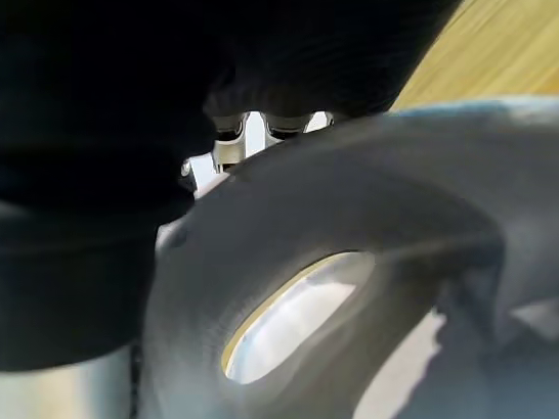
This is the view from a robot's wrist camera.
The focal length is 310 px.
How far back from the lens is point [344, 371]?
From the lens, point [344, 371] is about 5.0 in away.

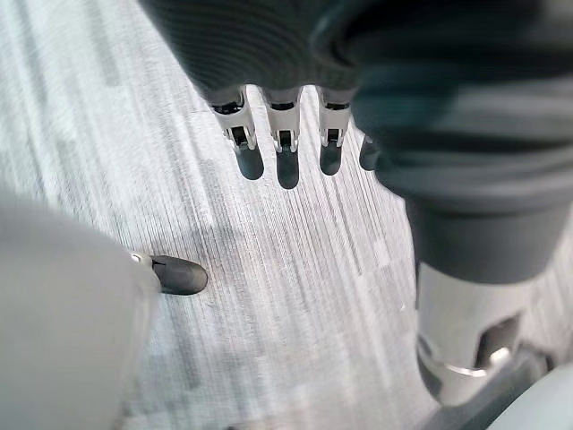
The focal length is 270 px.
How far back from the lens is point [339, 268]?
From the lens, point [339, 268] is about 25.4 in away.

